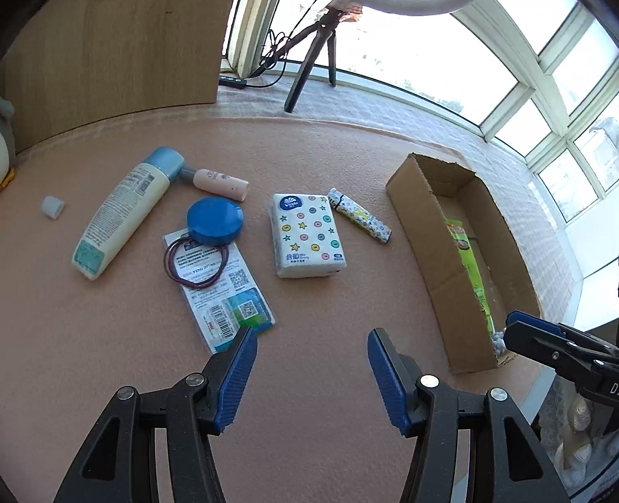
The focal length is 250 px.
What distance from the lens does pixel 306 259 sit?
19.8 centimetres

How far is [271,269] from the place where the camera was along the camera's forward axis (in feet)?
0.706

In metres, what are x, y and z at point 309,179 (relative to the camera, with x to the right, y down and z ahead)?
(0.000, -0.084, 0.282)

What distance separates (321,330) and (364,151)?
0.892 ft

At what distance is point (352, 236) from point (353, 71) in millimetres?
485

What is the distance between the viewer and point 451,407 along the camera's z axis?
2.31 inches

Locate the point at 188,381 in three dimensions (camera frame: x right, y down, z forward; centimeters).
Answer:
(-4.3, 4.5, 7.2)

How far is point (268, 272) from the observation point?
0.698 feet

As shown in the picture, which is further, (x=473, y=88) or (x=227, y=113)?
(x=473, y=88)

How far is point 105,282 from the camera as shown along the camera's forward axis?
15.9 cm

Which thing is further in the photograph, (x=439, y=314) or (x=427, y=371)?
(x=439, y=314)

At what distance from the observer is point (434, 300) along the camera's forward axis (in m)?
0.249

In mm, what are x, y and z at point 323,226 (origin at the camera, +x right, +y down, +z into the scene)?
(13, -22, 218)

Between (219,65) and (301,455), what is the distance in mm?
456

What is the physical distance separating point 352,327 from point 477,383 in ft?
0.621

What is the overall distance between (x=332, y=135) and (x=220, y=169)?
181 millimetres

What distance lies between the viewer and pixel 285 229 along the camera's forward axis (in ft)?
0.679

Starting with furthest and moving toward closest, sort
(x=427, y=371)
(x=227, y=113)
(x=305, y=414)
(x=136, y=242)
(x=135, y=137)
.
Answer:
(x=227, y=113) → (x=135, y=137) → (x=427, y=371) → (x=136, y=242) → (x=305, y=414)

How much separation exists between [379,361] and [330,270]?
0.119m

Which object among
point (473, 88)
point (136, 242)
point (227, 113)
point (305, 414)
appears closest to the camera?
point (305, 414)

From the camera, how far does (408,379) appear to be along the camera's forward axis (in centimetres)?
7.7

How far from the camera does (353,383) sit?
18.7 centimetres

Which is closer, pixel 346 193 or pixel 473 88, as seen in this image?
pixel 346 193
